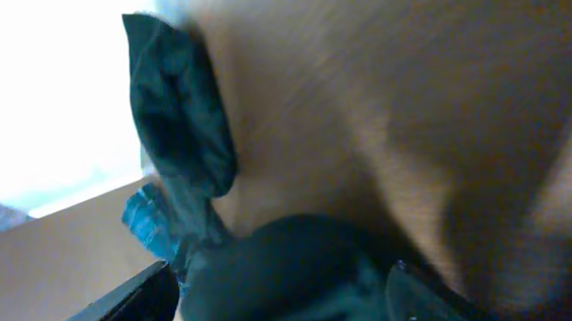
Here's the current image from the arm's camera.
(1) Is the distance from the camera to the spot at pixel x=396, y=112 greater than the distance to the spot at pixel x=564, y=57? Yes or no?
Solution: Yes.
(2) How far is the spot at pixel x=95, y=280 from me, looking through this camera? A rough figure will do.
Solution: Approximately 1007 mm.
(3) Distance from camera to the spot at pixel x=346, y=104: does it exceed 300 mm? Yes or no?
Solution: No.
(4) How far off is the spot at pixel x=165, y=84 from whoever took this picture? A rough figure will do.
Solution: Approximately 258 mm.
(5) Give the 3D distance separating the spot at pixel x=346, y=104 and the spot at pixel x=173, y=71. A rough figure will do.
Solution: Approximately 166 mm.
